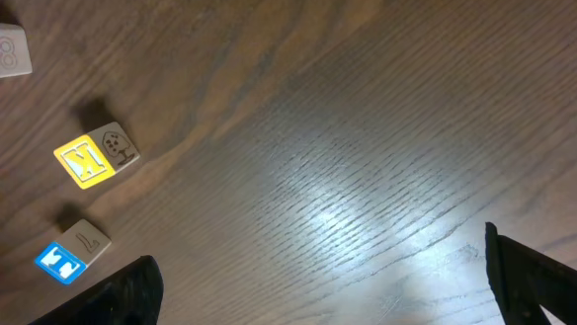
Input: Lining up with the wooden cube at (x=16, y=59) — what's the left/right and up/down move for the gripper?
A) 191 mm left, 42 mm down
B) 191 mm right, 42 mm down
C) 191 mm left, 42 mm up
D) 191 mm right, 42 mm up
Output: C)
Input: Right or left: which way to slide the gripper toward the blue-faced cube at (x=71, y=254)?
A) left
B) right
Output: A)
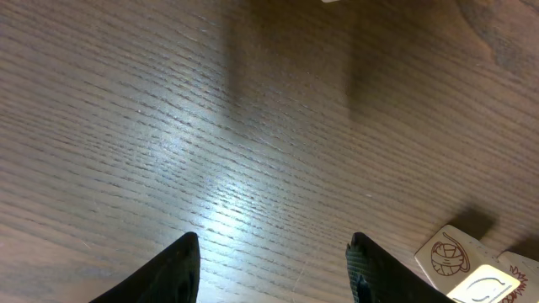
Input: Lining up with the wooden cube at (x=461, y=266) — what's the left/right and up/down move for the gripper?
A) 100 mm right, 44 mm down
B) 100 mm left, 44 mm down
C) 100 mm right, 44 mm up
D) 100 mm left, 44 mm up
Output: A)
